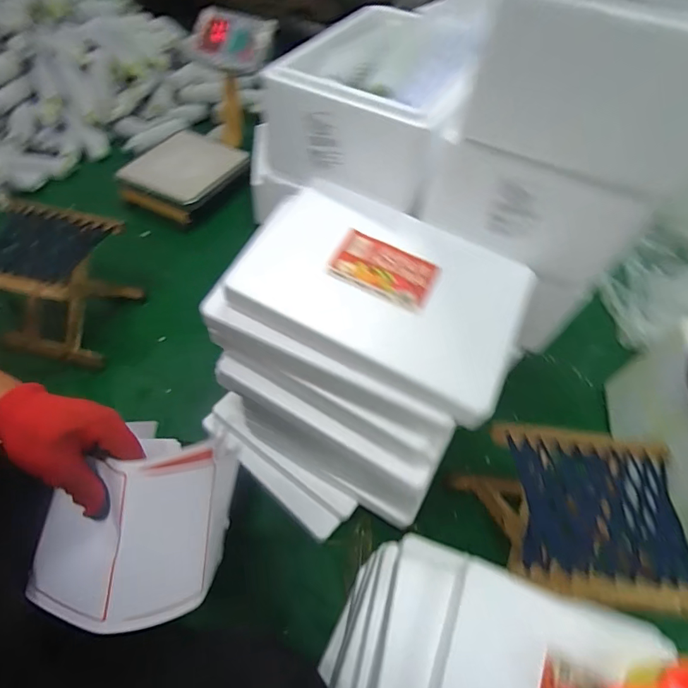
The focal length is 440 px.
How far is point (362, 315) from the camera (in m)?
0.540
